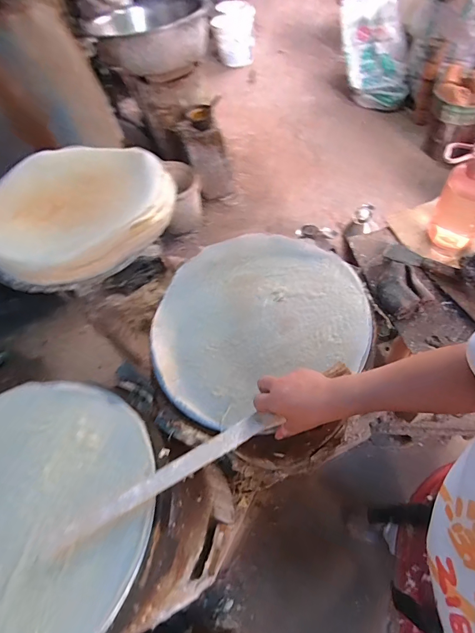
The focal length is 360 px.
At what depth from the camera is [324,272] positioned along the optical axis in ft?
2.123

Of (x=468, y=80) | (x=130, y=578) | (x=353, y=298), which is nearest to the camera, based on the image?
(x=130, y=578)

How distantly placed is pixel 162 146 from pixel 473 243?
2.027m

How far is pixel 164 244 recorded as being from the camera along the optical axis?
2079 millimetres

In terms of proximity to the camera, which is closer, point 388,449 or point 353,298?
point 353,298

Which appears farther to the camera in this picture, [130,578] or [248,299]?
[248,299]

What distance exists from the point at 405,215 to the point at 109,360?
4.317ft

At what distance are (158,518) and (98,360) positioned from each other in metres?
1.268

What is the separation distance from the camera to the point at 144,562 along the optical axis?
1.502ft

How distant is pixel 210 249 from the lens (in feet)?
2.329

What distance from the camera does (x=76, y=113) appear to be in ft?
5.072

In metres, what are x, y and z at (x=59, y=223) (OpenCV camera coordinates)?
(-0.343, -0.187, 0.818)

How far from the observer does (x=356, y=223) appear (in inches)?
53.03

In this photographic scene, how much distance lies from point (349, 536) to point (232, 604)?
41.3 centimetres

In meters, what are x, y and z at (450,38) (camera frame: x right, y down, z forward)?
(1.272, -1.639, 1.945)

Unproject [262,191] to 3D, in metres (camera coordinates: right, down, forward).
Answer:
(0.183, -0.744, 2.171)

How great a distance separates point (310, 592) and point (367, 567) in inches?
7.79

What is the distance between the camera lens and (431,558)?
26.0cm

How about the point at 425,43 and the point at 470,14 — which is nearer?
the point at 470,14

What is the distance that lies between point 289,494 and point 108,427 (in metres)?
0.876

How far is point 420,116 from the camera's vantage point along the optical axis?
2.231 meters

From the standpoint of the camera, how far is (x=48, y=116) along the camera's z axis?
1435 mm

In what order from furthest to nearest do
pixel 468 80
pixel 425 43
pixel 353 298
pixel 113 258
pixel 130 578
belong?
pixel 425 43 > pixel 468 80 > pixel 113 258 > pixel 353 298 > pixel 130 578
